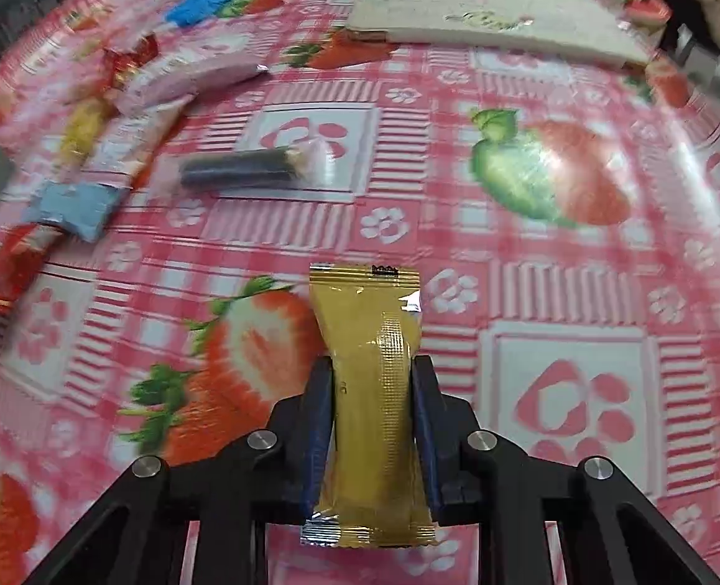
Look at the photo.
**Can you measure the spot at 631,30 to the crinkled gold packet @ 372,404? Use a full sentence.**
Measured in 3D, the distance from the spot at 631,30 to the crinkled gold packet @ 372,404 is 39.0 cm.

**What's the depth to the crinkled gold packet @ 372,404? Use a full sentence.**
The crinkled gold packet @ 372,404 has a depth from the camera of 10.6 cm.

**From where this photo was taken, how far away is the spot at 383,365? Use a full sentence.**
The estimated depth of the spot at 383,365 from the camera is 11.1 cm.

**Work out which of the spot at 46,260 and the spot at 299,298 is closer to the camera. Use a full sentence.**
From the camera's viewpoint, the closer of the spot at 46,260 and the spot at 299,298 is the spot at 299,298.

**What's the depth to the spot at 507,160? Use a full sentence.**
The camera is separated from the spot at 507,160 by 16.6 cm.

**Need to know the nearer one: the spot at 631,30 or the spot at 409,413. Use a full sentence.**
From the camera's viewpoint, the closer of the spot at 631,30 and the spot at 409,413 is the spot at 409,413.

